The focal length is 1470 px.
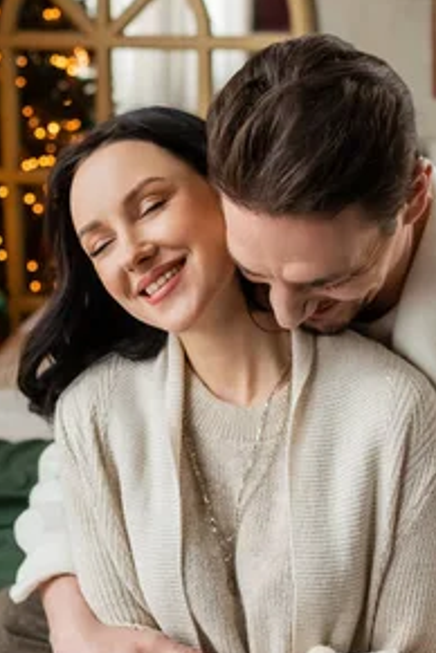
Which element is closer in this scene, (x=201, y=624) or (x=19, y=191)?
(x=201, y=624)

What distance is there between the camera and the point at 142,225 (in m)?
1.40

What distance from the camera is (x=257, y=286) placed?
4.87ft

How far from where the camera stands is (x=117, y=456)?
4.83 ft

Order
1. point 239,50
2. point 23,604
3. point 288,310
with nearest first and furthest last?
point 288,310, point 23,604, point 239,50

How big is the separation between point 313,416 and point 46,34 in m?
2.63

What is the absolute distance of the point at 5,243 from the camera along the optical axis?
159 inches

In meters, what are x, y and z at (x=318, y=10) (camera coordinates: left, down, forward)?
(-0.26, -0.81, 3.74)

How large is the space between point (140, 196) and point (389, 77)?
0.29 metres

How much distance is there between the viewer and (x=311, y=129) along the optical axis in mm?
1195

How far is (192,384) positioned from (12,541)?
960 millimetres

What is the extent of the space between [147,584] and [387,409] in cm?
30

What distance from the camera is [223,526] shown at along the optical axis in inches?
57.5

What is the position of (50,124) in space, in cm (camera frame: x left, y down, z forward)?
(45, -55, 395)

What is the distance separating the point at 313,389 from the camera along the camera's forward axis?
1427 mm

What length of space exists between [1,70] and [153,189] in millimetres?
2617

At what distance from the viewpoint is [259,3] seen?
12.3 ft

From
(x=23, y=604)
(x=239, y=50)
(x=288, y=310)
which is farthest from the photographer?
(x=239, y=50)

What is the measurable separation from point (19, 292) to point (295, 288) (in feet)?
9.25

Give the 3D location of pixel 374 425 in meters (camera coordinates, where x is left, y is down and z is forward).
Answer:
(-0.15, 0.09, 1.38)

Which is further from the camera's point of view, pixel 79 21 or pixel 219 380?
pixel 79 21

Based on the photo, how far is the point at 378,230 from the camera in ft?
4.16

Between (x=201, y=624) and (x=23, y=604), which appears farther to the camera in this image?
(x=23, y=604)
